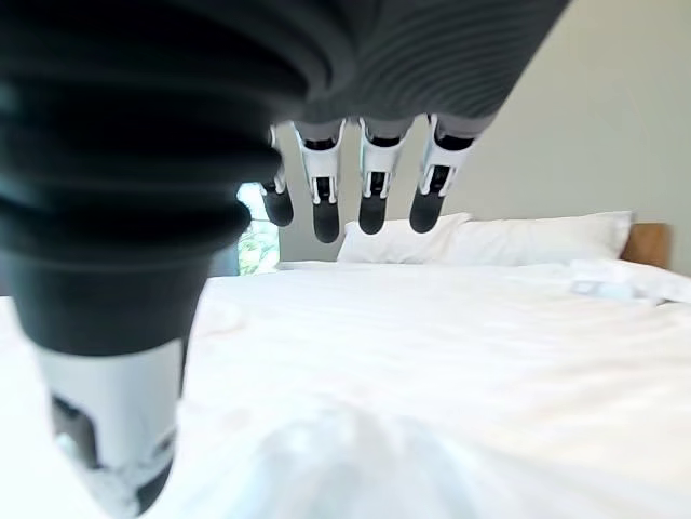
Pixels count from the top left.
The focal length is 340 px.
| depth of the surface at x=42, y=415 | 25.6 cm |
| camera-to-surface at x=356, y=81 distance | 7.4 cm |
| the surface at x=286, y=102 observed depth | 6.0 cm |
| camera-nearest of the surface at x=231, y=159 and the surface at x=329, y=132 | the surface at x=231, y=159 |
| the surface at x=598, y=229 camera range | 86.0 cm |
| sensor-to-surface at x=300, y=462 distance | 19.2 cm |
